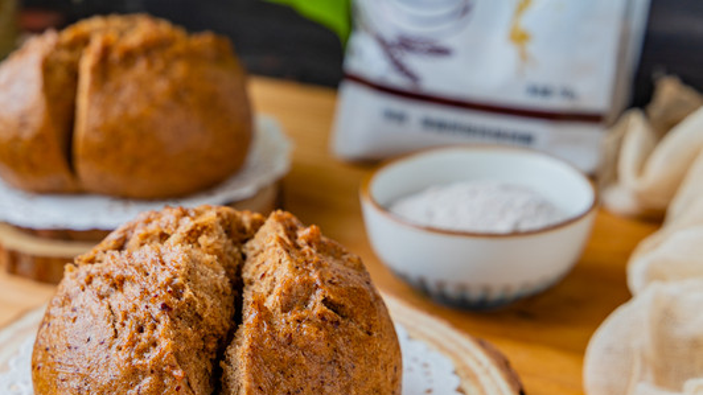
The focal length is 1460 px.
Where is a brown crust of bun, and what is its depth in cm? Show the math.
Position in the image: (181, 336)
Opposite edges: (36, 352), (398, 354)
Span in the image = √((398 − 36)² + (354 − 352)²) = 362 px
Physical span ≈ 9.2 cm
Distance = focal length × physical span / span in the image = 1460 × 9.2 / 362 = 37.1 cm
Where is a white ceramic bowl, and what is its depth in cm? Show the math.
Position in the image: (475, 251)
Opposite edges: (364, 219), (588, 227)
Span in the image = √((588 − 364)² + (227 − 219)²) = 224 px
Physical span ≈ 7.1 cm
Distance = focal length × physical span / span in the image = 1460 × 7.1 / 224 = 46.3 cm
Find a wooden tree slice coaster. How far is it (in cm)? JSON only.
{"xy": [60, 243], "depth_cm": 49.2}
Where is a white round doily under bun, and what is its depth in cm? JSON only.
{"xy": [103, 208], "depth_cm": 50.2}
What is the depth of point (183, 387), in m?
0.36
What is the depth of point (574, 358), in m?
0.46
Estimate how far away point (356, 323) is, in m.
0.38
